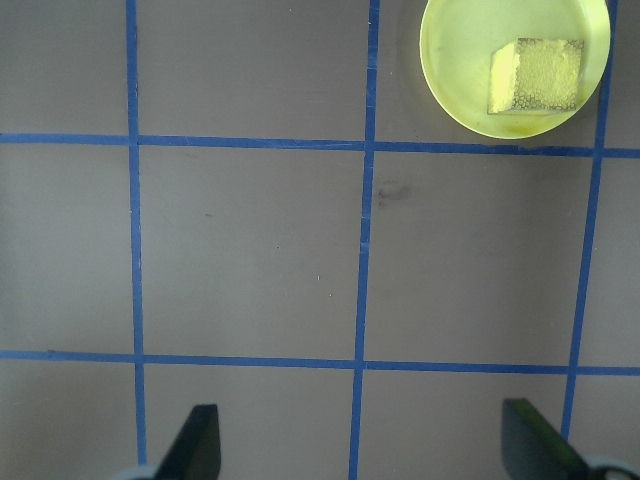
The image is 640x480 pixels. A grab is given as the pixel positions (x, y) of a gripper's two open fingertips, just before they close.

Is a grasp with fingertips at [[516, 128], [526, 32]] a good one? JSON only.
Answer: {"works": true}

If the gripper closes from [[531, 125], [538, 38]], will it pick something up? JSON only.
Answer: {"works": true}

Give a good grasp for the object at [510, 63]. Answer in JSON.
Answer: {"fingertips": [[526, 127], [538, 34]]}

